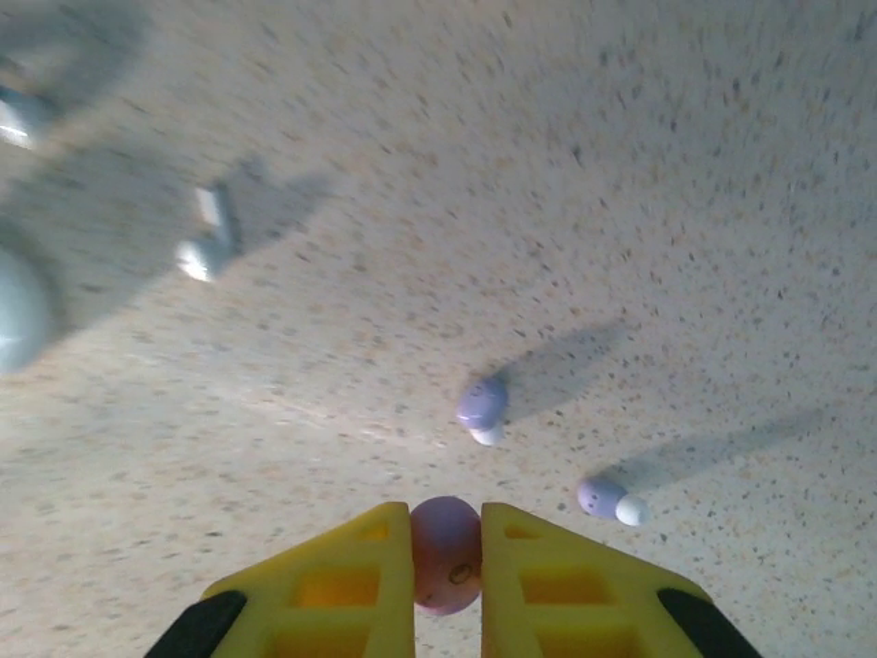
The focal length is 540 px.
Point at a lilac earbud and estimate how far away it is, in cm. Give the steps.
Position in the image: (483, 405)
Edges: (477, 441), (485, 378)
Apparent span = √((485 − 477)² + (441 − 378)²) = 64 px
Real span ≈ 2.5 cm
Depth = focal length × real span ÷ apparent span = 540 × 2.5 ÷ 64 = 21.1 cm
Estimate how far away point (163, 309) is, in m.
0.198
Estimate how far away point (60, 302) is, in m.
0.195
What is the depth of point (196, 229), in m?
0.190
